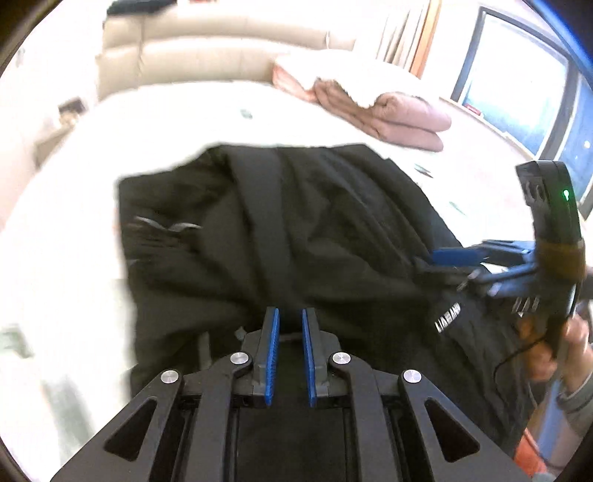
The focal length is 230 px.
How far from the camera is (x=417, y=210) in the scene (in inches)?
9.55

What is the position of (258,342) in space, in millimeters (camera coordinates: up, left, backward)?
(-35, 13, -83)

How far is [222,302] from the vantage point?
0.167m

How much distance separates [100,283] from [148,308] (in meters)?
0.098

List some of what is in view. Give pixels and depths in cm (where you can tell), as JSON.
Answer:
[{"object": "window", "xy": [519, 93]}, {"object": "beige headboard", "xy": [222, 48]}, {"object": "white bed", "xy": [74, 230]}, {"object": "large black garment", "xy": [297, 230], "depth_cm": 19.0}, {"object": "folded pink blanket", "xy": [400, 119], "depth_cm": 71.6}]

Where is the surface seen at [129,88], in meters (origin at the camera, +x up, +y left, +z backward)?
(0.986, 0.988, -0.835)

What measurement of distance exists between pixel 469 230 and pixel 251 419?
58.3 centimetres

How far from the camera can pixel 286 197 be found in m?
0.208

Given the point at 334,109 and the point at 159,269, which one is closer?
the point at 159,269

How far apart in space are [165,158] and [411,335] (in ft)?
1.584

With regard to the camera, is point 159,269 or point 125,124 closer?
point 159,269

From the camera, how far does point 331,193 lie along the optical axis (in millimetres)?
218

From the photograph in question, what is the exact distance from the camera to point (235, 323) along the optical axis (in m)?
0.165

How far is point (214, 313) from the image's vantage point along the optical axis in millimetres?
163

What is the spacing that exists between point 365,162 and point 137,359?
32.9 centimetres

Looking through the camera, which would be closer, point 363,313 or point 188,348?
point 188,348

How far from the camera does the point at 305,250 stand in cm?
18.2

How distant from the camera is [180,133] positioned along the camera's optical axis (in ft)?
1.501
